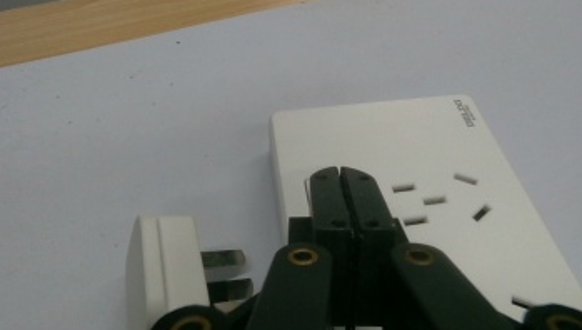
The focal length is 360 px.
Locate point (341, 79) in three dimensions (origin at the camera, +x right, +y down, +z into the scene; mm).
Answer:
(27, -46, 194)

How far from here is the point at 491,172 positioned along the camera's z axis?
12.9 centimetres

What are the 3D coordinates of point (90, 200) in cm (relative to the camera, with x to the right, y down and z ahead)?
(-8.2, 1.5, 15.1)

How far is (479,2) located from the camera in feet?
0.780

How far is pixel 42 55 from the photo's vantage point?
0.774 feet

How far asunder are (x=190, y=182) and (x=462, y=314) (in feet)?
0.405

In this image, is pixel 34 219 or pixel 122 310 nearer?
pixel 122 310

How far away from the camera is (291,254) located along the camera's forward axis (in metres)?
0.071

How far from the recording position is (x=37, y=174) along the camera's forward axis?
6.23 inches

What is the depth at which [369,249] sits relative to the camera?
3.00 inches

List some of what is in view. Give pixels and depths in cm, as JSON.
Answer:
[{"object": "white plug", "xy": [162, 267], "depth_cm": 9.9}]

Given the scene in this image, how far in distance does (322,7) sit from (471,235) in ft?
0.573

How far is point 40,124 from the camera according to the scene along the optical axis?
0.175 meters

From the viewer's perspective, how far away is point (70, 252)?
138 millimetres

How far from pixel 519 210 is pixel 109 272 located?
147 millimetres

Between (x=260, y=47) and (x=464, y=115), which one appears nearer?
(x=464, y=115)

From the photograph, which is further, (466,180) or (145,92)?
(145,92)

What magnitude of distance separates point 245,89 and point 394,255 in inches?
5.43
